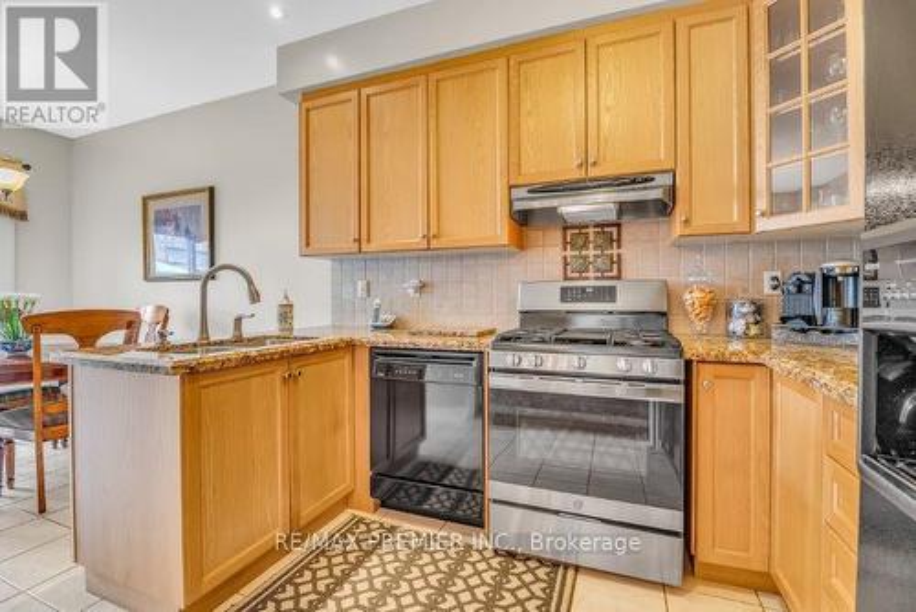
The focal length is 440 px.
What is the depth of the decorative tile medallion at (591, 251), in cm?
230.7
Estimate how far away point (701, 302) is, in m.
2.068
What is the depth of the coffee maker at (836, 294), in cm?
165.1
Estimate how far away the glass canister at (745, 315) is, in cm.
197.4
